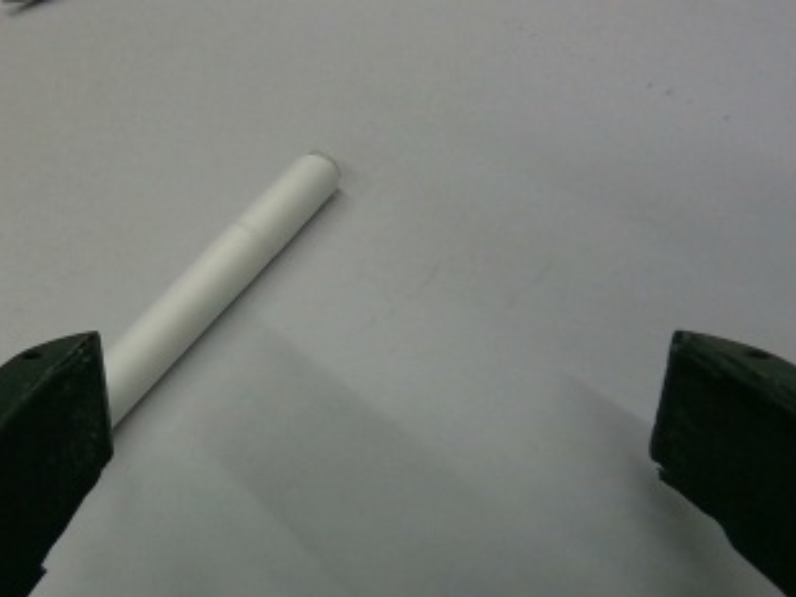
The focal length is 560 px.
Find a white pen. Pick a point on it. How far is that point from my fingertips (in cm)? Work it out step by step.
Where the fingertips would meet: at (371, 342), depth ≈ 11.2 cm
White pen: at (220, 277), depth ≈ 13.5 cm
Forward = object depth - fingertip depth = 13.5 - 11.2 = 2.3 cm
Right of the fingertips ≈ -3.4 cm
Down from the fingertips ≈ -1.4 cm
Distance = √(forward² + right² + down²) = √(2.3² + (-3.4)² + (-1.4)²) = 4.3 cm
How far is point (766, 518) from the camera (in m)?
0.07
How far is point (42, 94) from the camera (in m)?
0.19
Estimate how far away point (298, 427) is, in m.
0.12
